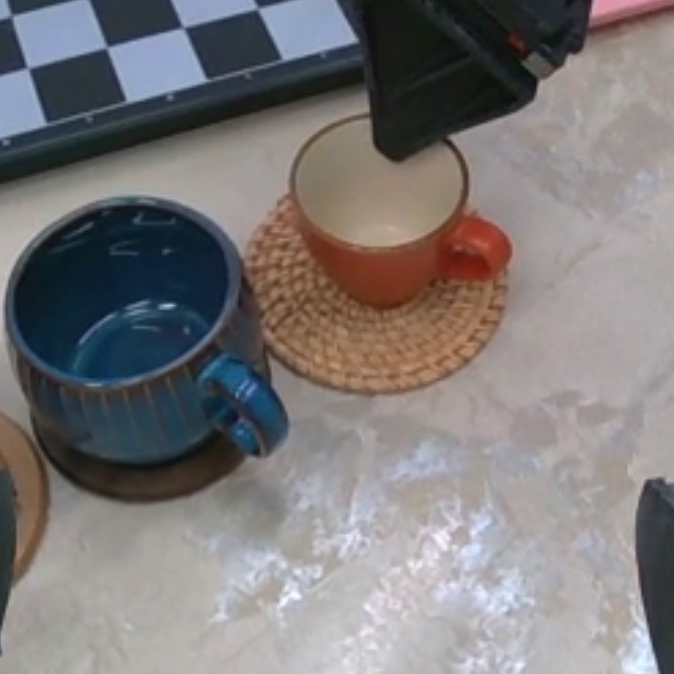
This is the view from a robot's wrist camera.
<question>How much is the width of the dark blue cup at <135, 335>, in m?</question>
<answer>Somewhere near 0.079 meters.</answer>
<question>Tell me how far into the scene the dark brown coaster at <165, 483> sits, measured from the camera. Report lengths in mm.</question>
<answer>Roughly 380 millimeters from the viewpoint.</answer>
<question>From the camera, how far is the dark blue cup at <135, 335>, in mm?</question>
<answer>Roughly 404 millimeters.</answer>
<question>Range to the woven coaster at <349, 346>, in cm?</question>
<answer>That's 41.4 centimeters.</answer>
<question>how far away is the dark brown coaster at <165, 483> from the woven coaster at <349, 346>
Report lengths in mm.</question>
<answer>Straight line: 87 millimeters.</answer>
